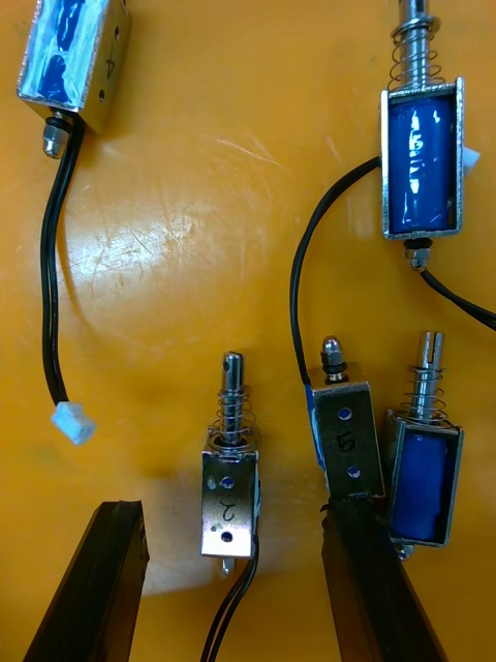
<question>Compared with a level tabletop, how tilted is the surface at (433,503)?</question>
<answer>6 degrees.</answer>
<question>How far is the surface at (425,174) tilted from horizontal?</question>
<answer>14 degrees.</answer>
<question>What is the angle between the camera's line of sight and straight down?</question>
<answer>11 degrees.</answer>
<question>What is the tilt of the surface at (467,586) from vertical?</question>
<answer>90 degrees.</answer>
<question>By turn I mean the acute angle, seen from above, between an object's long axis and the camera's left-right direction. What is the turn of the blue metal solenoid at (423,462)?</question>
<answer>86 degrees.</answer>
